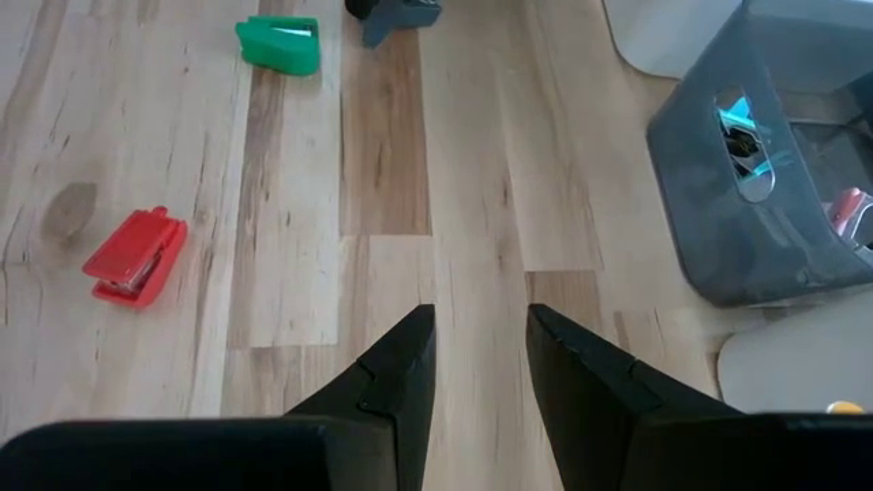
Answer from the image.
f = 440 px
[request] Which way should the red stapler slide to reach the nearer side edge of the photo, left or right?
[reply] left
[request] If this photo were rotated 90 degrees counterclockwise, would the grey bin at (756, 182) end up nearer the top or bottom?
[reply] top
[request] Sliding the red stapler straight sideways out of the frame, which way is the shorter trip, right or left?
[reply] left
